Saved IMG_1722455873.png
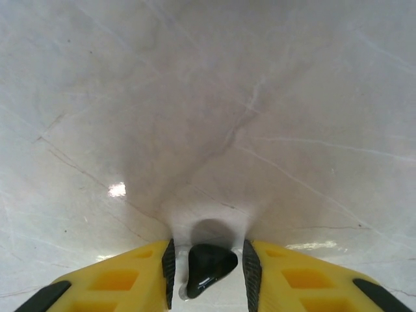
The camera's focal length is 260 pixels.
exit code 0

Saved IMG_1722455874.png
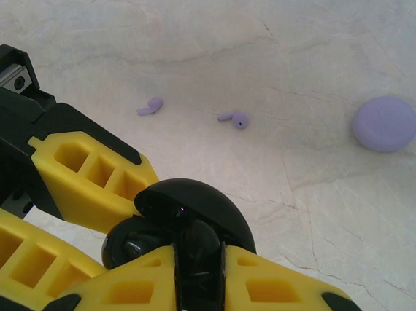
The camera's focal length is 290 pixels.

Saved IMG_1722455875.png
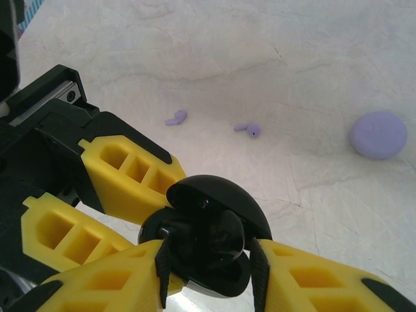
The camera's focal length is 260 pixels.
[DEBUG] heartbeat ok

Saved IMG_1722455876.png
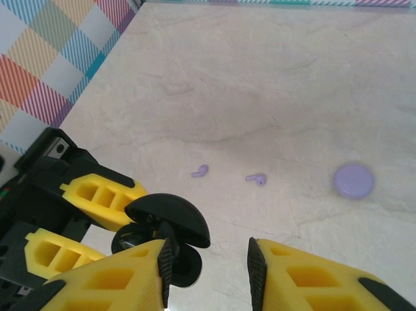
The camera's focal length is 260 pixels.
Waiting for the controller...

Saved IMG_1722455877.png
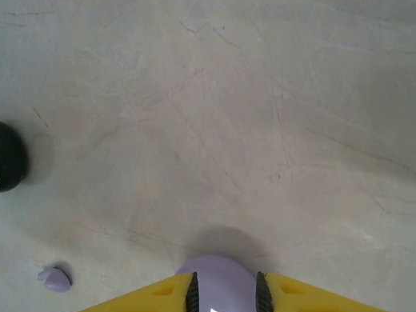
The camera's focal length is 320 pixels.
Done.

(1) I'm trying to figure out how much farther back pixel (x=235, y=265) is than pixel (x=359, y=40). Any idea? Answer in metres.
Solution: 0.032
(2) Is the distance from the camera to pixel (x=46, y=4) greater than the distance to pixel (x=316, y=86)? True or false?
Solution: True.
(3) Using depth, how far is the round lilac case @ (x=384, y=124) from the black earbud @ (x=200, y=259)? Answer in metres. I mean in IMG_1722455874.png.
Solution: 0.233
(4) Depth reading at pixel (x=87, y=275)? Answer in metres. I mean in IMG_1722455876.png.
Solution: 0.065
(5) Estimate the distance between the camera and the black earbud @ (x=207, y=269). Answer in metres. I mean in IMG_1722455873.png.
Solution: 0.085
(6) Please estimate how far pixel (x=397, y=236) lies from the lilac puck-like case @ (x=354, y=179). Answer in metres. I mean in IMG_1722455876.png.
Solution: 0.085
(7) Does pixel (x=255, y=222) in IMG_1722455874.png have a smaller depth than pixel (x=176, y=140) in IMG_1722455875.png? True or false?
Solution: True.
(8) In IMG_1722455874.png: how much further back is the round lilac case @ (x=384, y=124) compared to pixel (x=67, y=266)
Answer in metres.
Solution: 0.166
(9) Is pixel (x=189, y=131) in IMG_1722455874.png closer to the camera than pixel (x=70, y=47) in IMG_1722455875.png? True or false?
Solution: True.
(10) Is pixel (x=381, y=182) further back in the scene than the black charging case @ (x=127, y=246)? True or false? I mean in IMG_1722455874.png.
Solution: True.
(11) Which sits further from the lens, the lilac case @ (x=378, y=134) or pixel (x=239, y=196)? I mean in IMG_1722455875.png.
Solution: lilac case @ (x=378, y=134)
